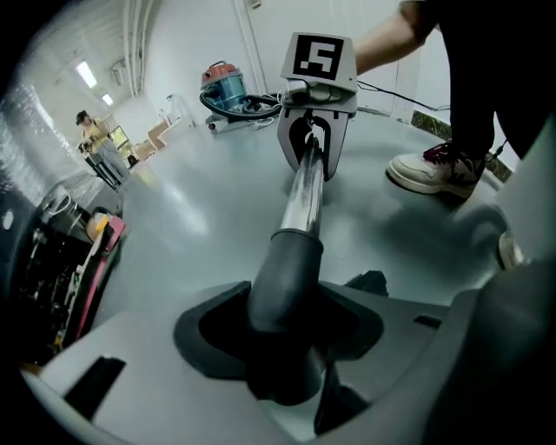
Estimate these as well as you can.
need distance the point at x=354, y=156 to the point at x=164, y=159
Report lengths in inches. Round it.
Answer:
46 in.
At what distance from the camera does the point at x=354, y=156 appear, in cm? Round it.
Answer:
30 cm.
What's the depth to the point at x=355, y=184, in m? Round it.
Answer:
0.24 m.
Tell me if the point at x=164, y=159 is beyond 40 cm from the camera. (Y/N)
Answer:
Y.
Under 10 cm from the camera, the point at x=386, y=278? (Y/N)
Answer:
N.
